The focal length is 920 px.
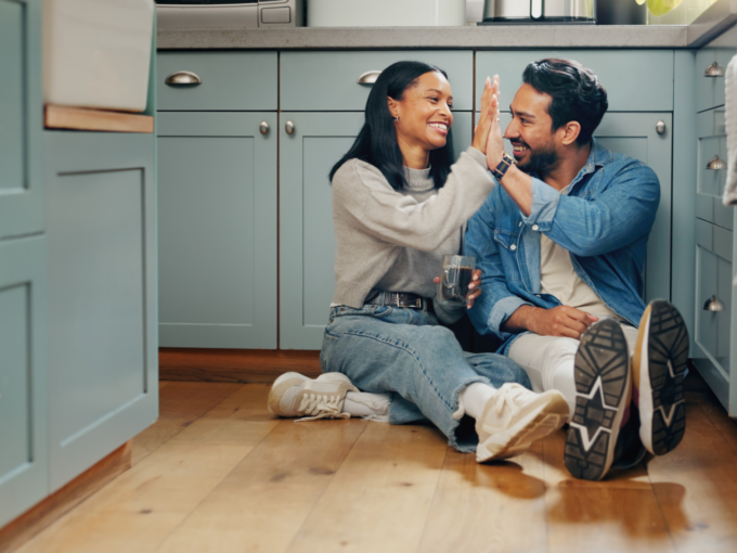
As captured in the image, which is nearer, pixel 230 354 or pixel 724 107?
pixel 724 107

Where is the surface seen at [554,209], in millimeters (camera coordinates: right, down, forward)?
(415, -149, 2050)

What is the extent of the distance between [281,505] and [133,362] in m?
0.39

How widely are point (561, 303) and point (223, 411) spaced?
33.1 inches

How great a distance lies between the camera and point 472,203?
2.02 metres

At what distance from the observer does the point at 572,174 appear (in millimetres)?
2212

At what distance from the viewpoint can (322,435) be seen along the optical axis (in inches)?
76.9

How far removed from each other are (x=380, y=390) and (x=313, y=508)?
629 millimetres

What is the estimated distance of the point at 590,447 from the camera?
1.59m

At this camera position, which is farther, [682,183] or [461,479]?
[682,183]

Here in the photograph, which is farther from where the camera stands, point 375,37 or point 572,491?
point 375,37

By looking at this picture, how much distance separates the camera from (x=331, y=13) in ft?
8.17

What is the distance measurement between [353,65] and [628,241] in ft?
2.68

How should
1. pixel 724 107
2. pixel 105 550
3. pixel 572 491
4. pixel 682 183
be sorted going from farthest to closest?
pixel 682 183 > pixel 724 107 > pixel 572 491 > pixel 105 550

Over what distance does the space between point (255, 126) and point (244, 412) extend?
0.74m

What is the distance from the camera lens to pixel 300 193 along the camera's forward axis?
2412mm

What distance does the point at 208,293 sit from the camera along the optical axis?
2.46 metres

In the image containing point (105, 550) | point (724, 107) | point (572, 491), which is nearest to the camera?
point (105, 550)

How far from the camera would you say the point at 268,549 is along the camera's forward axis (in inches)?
52.1

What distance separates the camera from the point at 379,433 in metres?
1.98

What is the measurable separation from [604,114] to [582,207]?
34 centimetres

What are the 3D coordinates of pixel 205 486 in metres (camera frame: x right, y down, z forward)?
(-0.28, 0.37, 1.62)

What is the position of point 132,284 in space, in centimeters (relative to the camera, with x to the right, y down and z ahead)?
(-42, 1, 165)
